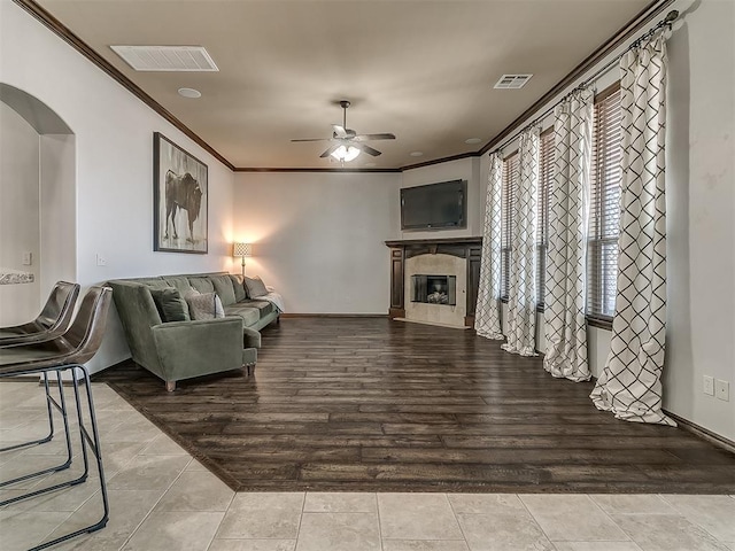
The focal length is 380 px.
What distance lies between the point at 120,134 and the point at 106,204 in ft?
2.57

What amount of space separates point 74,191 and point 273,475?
3003 mm

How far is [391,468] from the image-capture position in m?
2.01

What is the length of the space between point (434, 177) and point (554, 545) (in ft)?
20.3

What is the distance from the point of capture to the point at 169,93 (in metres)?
4.15

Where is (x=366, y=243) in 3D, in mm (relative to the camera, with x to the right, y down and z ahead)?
(-11, -631, 7566)

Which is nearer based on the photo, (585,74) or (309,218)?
(585,74)

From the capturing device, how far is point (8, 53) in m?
2.63

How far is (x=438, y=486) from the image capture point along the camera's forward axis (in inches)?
72.9

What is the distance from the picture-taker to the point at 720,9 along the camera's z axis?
227 cm

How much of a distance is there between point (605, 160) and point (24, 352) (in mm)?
4146

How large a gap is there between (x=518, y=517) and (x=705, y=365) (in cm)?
170

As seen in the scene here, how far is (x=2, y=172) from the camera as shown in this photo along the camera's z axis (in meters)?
3.32

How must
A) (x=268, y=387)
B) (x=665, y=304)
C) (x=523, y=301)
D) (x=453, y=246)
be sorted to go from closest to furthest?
(x=665, y=304), (x=268, y=387), (x=523, y=301), (x=453, y=246)

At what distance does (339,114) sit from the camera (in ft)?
15.5

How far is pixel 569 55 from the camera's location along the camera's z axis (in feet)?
11.1

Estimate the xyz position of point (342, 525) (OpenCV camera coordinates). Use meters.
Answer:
(-0.10, 1.04, 1.57)

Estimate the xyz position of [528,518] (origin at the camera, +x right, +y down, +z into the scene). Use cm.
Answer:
(69, 104, 162)

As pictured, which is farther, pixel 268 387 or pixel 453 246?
pixel 453 246

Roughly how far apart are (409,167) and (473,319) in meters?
3.14

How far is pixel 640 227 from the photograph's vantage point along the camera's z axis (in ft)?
8.82

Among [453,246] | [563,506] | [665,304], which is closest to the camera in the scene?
[563,506]

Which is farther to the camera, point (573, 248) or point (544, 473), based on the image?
point (573, 248)
